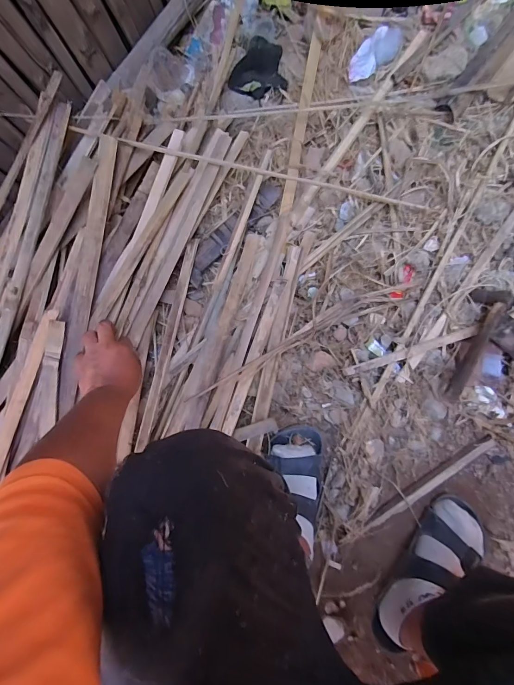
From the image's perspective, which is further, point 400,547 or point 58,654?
point 400,547

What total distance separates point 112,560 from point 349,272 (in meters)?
0.579

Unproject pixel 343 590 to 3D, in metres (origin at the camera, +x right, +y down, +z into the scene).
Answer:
(0.154, 0.439, 0.626)

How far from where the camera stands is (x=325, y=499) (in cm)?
62.9

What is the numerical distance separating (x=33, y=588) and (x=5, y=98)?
718mm

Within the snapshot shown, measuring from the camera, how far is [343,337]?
67.5 cm

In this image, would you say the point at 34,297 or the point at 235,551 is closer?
the point at 235,551

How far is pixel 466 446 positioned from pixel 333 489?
0.243m

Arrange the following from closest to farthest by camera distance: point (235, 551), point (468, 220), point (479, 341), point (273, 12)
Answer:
point (235, 551), point (479, 341), point (468, 220), point (273, 12)

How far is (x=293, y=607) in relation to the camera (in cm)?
30.7

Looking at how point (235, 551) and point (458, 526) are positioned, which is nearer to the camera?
point (235, 551)

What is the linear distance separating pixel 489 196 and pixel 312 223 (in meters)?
0.318

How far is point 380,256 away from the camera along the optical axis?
2.098ft

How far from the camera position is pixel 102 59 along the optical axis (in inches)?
26.88

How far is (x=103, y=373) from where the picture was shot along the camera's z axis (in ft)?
1.729

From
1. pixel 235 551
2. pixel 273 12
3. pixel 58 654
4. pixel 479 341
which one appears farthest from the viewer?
pixel 273 12

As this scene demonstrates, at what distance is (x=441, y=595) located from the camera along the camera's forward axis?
502 mm

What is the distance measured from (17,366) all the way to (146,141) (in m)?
0.453

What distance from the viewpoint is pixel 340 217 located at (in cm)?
67.0

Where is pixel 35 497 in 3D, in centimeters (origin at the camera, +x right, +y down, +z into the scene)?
(-18.4, 12.9, 29.4)

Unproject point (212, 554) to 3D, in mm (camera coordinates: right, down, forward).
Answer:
(-34, 162, 271)

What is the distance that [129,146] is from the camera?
0.621 meters

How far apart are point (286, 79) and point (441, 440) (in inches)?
30.32
